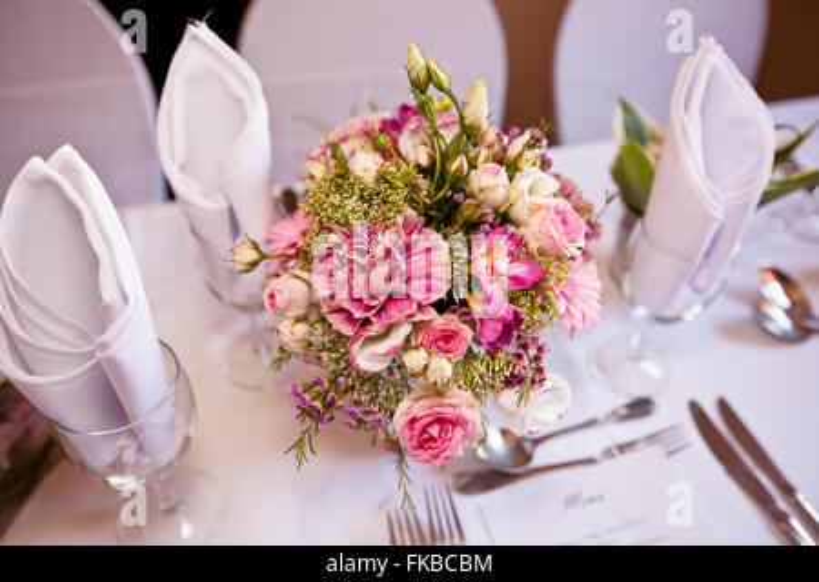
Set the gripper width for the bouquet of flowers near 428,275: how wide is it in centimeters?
about 23.0 cm
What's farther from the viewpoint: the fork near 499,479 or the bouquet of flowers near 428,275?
the fork
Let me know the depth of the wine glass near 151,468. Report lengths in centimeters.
about 46.3 cm
